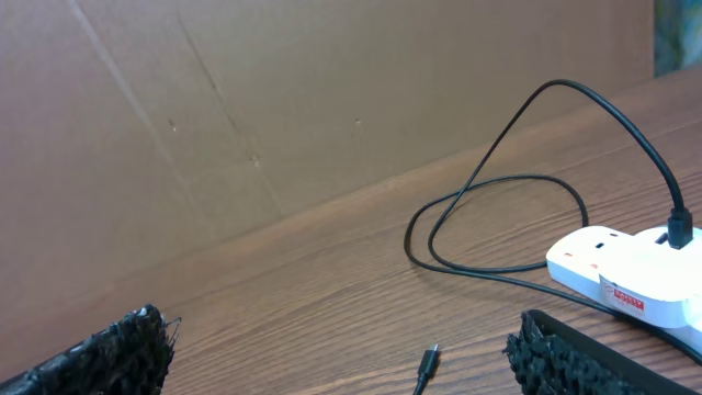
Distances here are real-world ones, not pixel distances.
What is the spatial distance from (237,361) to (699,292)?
1.266 feet

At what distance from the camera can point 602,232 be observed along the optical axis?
0.992 feet

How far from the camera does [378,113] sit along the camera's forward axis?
23.48 inches

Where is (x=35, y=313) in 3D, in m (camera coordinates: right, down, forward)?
(-0.666, 0.250, 0.752)

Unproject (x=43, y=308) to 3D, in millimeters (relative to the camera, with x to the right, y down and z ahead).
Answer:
(-649, 241, 751)

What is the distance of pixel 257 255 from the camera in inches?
22.85

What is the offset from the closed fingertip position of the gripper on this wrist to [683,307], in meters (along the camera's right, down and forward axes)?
(0.199, 0.031, 0.114)

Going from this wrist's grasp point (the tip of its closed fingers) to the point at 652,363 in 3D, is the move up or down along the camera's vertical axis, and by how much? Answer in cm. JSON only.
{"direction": "down", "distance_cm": 7.2}

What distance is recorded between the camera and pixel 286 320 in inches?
15.93

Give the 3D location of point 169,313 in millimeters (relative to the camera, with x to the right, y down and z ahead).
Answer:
(-265, 175, 526)

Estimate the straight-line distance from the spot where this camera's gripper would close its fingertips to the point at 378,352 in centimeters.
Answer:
24.7

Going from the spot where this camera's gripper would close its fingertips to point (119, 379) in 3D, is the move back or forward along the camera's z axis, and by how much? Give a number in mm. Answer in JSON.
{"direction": "back", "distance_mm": 20}

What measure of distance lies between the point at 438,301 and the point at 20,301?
88.1cm

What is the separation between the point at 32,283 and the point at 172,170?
1.360 feet

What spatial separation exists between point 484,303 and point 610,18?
1.677 feet

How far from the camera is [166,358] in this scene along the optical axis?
0.092 meters

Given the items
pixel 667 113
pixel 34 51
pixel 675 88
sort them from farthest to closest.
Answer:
1. pixel 34 51
2. pixel 675 88
3. pixel 667 113

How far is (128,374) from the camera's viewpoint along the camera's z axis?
78 millimetres

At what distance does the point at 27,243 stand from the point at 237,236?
41.4 cm

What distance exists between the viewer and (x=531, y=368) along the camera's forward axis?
88 mm

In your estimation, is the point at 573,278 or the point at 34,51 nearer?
the point at 573,278

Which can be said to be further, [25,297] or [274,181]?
[25,297]

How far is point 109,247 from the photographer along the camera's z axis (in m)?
0.694

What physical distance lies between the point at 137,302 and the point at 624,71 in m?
0.893

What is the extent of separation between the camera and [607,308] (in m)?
0.266

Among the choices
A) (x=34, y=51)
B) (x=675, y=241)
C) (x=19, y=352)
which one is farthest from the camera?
(x=19, y=352)

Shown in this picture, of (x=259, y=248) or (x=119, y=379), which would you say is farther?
(x=259, y=248)
